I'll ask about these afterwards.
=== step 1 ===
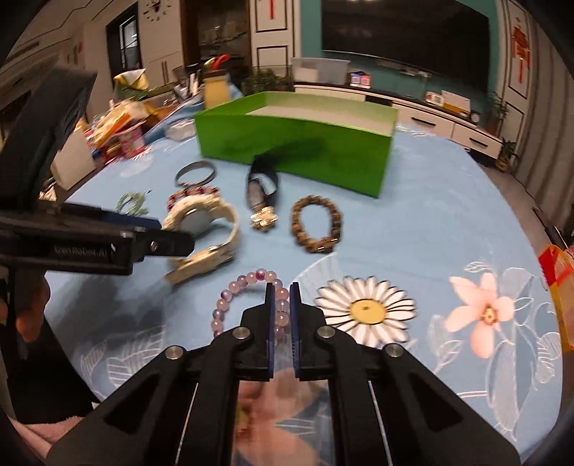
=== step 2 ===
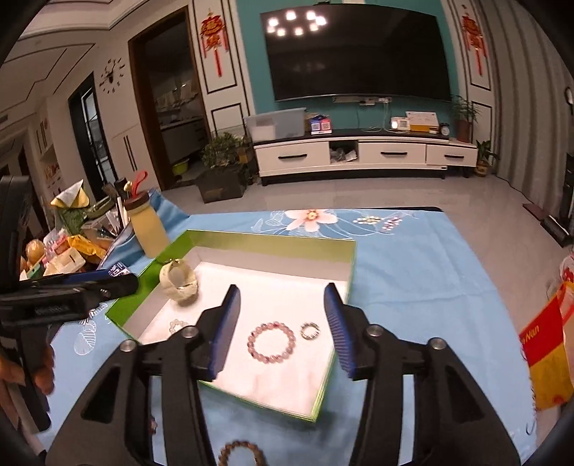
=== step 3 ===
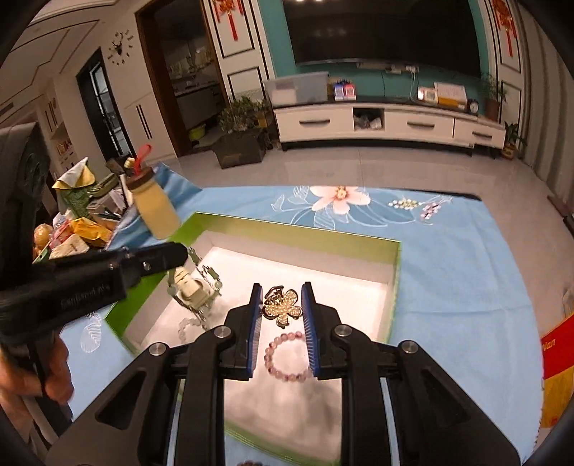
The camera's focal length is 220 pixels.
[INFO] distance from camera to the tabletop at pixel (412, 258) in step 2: 31.2 cm.
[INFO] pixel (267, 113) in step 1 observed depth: 43.1 cm.
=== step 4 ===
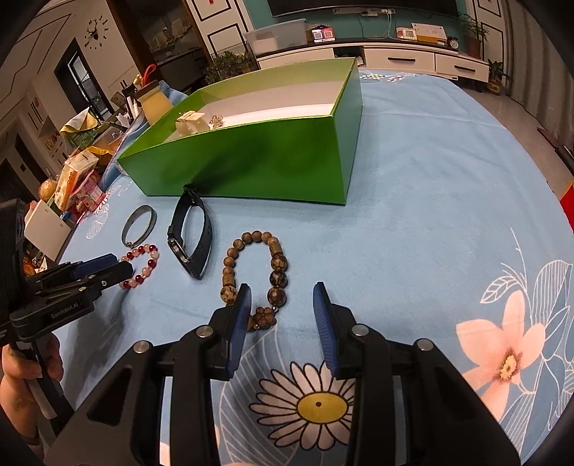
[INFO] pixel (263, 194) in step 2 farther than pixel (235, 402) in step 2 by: 159.2 cm.
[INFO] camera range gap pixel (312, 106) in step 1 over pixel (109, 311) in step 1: 24.8 cm.
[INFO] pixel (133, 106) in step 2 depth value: 185.1 cm.
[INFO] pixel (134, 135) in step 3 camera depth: 228.7 cm.
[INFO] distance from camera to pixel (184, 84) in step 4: 252.5 cm.
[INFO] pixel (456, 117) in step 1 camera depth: 126.0 cm.
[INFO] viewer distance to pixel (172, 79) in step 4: 227.0 cm.
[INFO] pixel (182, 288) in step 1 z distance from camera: 15.4 cm.
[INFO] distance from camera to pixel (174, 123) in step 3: 222.4 cm.
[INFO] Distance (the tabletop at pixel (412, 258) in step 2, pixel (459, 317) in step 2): 13.0 cm.
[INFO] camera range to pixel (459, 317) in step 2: 20.2 cm.
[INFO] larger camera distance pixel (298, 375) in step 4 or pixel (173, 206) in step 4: Pixel (173, 206) in step 4.
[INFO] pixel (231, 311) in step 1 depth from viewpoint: 14.1 cm.
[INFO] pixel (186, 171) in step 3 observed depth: 198.4 cm.
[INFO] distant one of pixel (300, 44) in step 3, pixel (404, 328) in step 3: Pixel (300, 44) in step 3.
